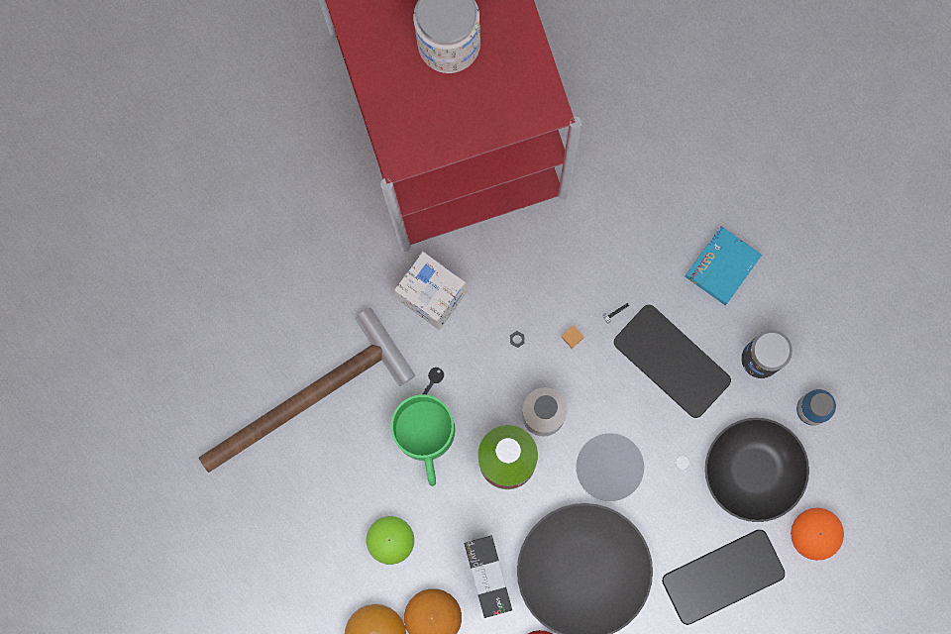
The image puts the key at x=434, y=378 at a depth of 3.2 m.
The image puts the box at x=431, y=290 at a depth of 3.1 m.
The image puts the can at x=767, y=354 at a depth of 3.1 m.
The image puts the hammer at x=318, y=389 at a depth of 3.2 m.
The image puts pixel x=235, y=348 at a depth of 3.2 m.
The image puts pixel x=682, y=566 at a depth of 3.2 m.
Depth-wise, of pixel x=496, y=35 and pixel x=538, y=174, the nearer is pixel x=496, y=35.
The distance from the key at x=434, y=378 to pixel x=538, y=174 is 0.3 m.
